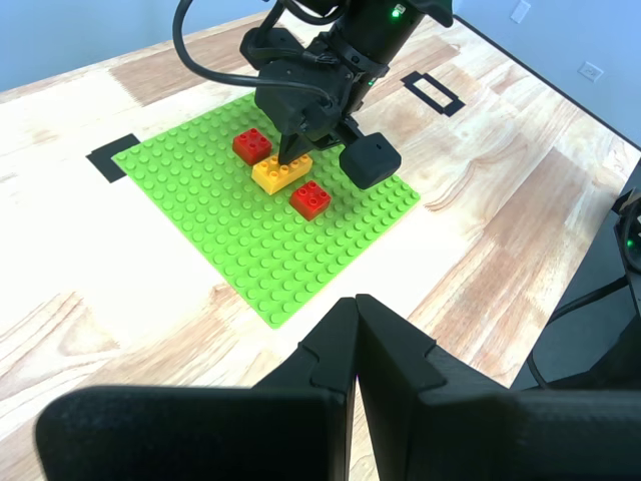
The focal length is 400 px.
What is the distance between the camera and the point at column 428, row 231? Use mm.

Roughly 466 mm.

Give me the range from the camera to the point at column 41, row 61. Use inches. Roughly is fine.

It's roughly 36 in from the lens.

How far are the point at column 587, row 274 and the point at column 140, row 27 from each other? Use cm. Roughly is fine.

That's roughly 117 cm.

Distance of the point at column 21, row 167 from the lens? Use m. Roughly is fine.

Close to 0.38 m.

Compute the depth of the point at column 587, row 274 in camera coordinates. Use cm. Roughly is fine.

Depth: 60 cm.

